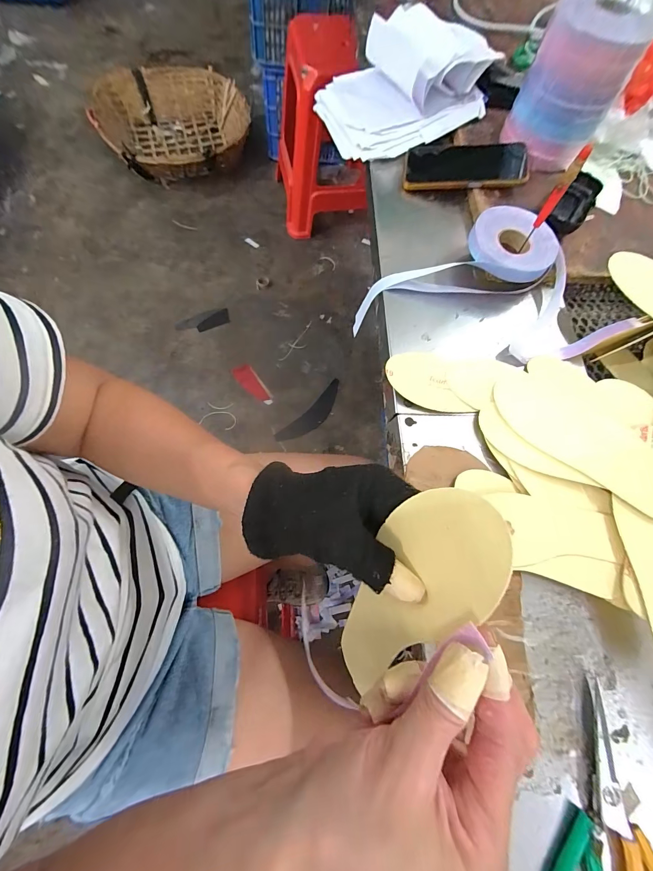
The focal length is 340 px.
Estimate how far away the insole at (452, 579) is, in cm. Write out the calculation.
Edges: (341, 637), (510, 535)
Actual size ~ 11.9 cm
Size in pixels = sqrt((510 - 341)**2 + (637 - 535)**2) = 197 px
Depth = focal length * actual size / size in pixels = 340 * 11.9 / 197 = 20.5 cm
